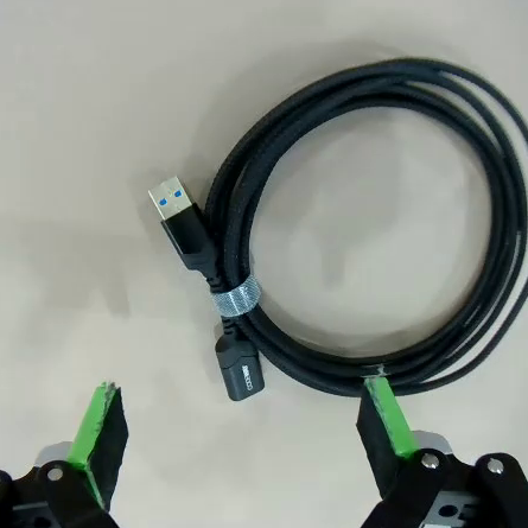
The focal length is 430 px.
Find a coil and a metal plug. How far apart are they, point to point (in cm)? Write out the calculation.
Coil: at (398, 86), depth ~ 13.6 cm
Metal plug: at (175, 204), depth ~ 14.7 cm
Gap across the image ~ 9.0 cm
Depth gap = 14.7 - 13.6 = 1.1 cm
Total distance = sqrt(gap across the image**2 + depth gap**2) = sqrt(9.0**2 + 1.1**2) = 9.1 cm
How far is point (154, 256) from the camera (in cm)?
16.5
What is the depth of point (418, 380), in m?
0.195
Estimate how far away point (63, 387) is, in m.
0.187
